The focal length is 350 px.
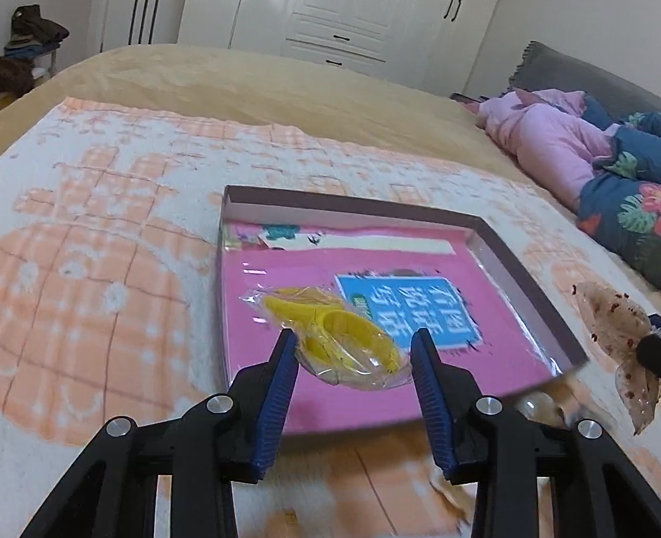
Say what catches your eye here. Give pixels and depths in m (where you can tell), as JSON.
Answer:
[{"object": "clear bag", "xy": [336, 334]}, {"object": "bow clip", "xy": [616, 326], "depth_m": 0.138}, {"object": "shallow brown box", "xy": [519, 272], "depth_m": 0.340}]

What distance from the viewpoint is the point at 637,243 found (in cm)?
53.9

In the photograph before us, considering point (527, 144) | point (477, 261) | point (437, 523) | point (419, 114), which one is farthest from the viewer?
point (419, 114)

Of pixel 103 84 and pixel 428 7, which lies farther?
pixel 428 7

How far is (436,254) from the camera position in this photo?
14.69 inches

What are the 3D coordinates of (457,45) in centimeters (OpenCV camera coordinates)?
(102.8, -184.6, 230.1)

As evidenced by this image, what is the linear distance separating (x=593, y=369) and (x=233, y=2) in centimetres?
265.6

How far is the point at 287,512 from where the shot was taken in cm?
13.5

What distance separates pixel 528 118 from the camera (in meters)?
0.840

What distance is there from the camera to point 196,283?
25.2 cm

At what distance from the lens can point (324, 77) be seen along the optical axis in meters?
1.157

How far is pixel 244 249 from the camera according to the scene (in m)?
0.297

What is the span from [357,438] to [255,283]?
14.3 cm

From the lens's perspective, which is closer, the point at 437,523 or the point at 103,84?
the point at 437,523

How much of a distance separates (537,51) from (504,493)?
246.4 cm

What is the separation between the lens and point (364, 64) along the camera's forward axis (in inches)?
91.80

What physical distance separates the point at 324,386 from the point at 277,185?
255 mm

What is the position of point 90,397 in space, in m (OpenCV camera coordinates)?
(-0.142, 0.076, 0.158)
